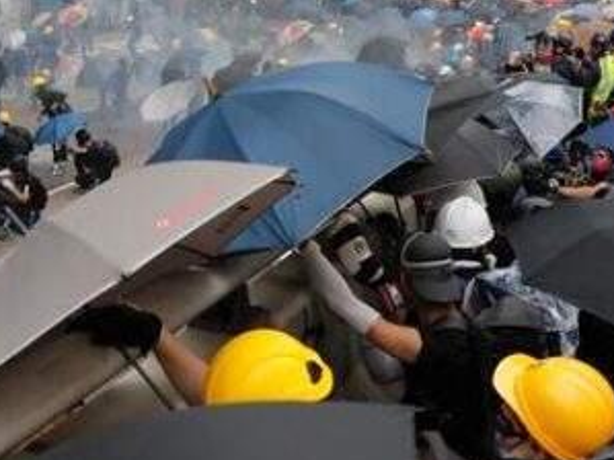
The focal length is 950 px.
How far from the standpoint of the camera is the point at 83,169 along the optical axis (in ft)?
36.5

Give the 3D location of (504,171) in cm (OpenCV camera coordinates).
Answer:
(112, -34, 567)

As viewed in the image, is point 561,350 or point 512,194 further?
point 512,194

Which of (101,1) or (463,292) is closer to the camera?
(463,292)

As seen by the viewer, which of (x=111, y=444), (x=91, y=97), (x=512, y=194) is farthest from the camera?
(x=91, y=97)

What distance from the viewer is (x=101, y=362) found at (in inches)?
125

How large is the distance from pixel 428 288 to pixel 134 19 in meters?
18.0

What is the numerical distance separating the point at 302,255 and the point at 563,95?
3.95 metres

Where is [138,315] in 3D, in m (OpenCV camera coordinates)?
(-0.56, 0.28, 3.14)

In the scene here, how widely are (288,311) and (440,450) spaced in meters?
1.71

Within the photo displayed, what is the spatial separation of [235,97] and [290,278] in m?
0.88

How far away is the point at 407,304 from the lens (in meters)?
4.16

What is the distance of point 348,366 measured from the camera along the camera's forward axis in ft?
13.1

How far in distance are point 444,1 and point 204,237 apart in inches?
844

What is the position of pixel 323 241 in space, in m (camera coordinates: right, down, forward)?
(0.07, 0.05, 4.41)

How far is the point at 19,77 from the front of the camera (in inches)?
706

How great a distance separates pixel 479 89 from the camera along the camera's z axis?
5585 millimetres

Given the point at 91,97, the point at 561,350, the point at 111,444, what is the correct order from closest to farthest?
the point at 111,444 < the point at 561,350 < the point at 91,97

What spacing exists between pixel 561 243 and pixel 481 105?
5.80 feet

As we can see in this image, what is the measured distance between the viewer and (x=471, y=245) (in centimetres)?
447

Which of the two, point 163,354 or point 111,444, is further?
point 163,354

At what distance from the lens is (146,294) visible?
3760mm

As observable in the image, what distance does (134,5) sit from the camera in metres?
24.6
